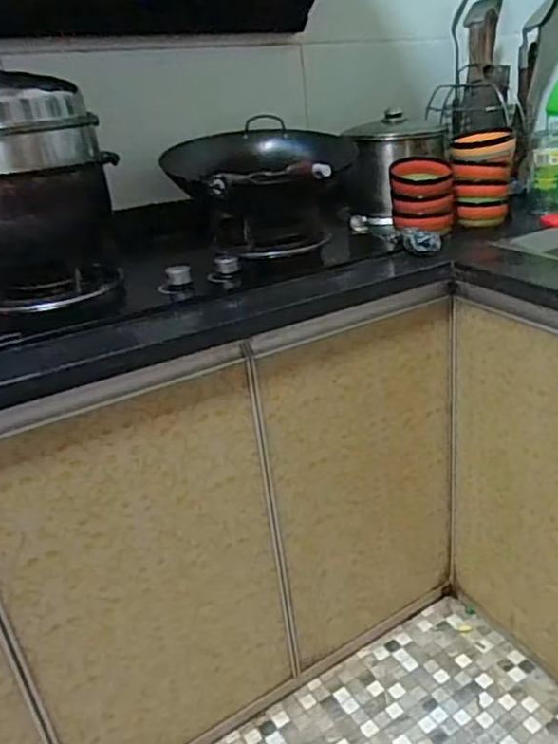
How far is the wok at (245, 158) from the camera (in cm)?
121.8
